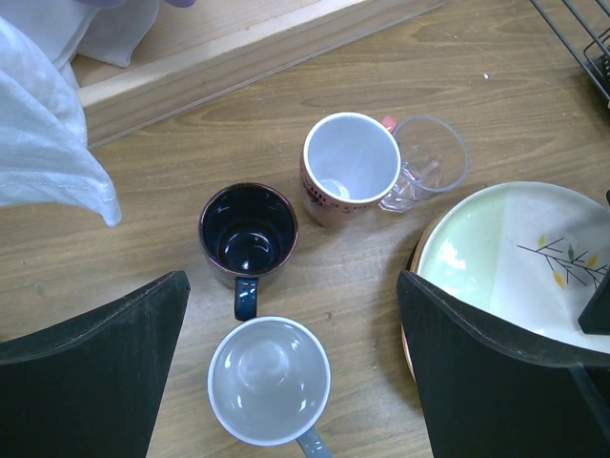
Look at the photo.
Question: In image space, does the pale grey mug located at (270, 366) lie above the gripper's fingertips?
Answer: No.

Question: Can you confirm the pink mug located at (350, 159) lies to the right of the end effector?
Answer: Yes.

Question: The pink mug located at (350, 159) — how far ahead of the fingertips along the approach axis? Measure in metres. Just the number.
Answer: 0.160

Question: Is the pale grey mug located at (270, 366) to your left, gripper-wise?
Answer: Yes.

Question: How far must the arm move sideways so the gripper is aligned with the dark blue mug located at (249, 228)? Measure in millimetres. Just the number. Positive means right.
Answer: -40

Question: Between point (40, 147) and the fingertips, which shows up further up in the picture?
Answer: Point (40, 147).

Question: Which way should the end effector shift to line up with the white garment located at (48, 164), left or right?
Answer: left

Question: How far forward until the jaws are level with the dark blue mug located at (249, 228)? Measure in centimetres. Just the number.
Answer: 11.5

